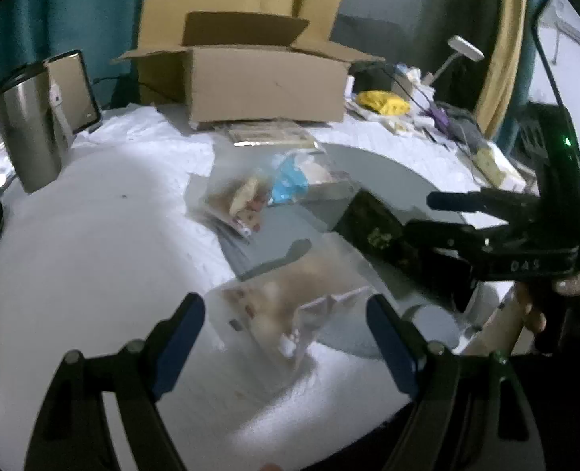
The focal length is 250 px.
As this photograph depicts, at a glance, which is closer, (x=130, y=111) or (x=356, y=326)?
(x=356, y=326)

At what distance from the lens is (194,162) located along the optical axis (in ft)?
0.87

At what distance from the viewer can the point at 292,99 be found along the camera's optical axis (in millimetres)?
336

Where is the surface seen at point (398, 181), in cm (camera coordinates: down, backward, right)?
(-7.5, -31.0, 15.0)

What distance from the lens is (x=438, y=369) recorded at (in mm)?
58

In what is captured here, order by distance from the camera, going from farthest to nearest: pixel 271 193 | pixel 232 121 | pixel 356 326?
pixel 232 121 > pixel 271 193 > pixel 356 326

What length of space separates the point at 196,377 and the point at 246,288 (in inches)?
2.51

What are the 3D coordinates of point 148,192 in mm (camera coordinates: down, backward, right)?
(-43, -215, -142)

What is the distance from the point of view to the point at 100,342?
0.11 m

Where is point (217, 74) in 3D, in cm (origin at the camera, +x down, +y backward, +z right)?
(-21.6, -26.6, -9.6)

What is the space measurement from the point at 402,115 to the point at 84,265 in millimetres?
703

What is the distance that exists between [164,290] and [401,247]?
7.40 inches

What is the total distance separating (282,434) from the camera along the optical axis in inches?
4.02

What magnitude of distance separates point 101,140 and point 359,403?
444 millimetres

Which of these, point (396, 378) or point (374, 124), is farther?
point (374, 124)

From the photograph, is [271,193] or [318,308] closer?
[318,308]

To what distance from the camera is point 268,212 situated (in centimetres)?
22.2

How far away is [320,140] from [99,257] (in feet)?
1.11

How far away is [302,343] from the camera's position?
0.13 m

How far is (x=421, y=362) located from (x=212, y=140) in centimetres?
33.5

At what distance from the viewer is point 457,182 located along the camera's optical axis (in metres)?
0.36

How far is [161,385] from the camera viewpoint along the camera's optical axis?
0.06m

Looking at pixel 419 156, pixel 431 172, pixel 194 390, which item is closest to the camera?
pixel 194 390
